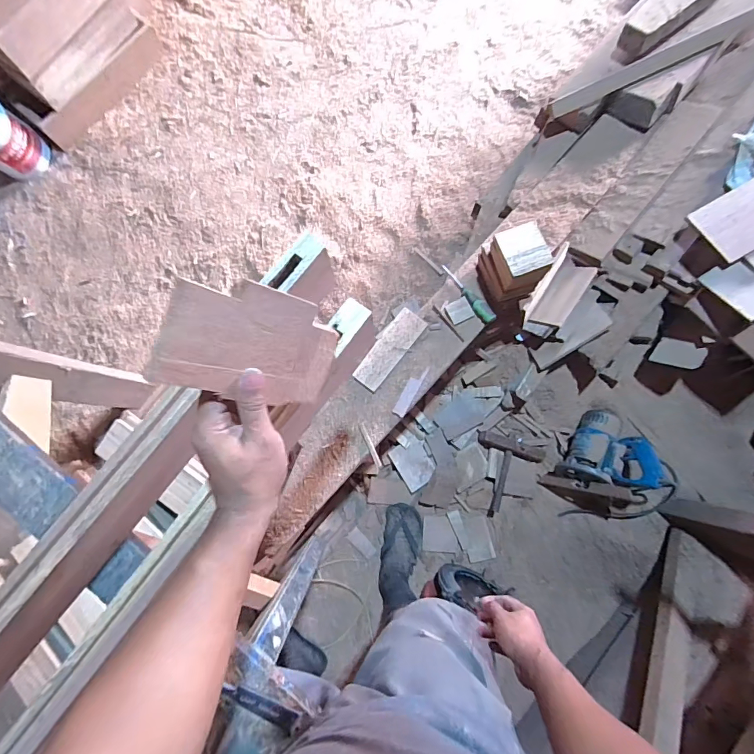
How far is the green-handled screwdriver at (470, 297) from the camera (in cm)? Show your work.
Edge pixels: (444, 265), (488, 324)
Actual size across the view ≈ 18.7 cm
Apparent size = sqrt((488 - 444)^2 + (324 - 265)^2) = 74 px
Focal length ≈ 430 px
Distance from the camera = focal length * actual size / apparent size = 430 * 18.7 / 74 = 108.7 cm
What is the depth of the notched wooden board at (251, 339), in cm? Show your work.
Edge pixels: (161, 323), (334, 356)
Actual size across the view ≈ 15.4 cm
Apparent size = sqrt((334 - 161)^2 + (356 - 323)^2) = 176 px
Distance from the camera = focal length * actual size / apparent size = 430 * 15.4 / 176 = 37.6 cm
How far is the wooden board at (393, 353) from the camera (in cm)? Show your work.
Edge pixels: (415, 314), (359, 384)
Actual size across the view ≈ 22.2 cm
Apparent size = sqrt((415 - 359)^2 + (384 - 314)^2) = 90 px
Distance from the camera = focal length * actual size / apparent size = 430 * 22.2 / 90 = 106.1 cm
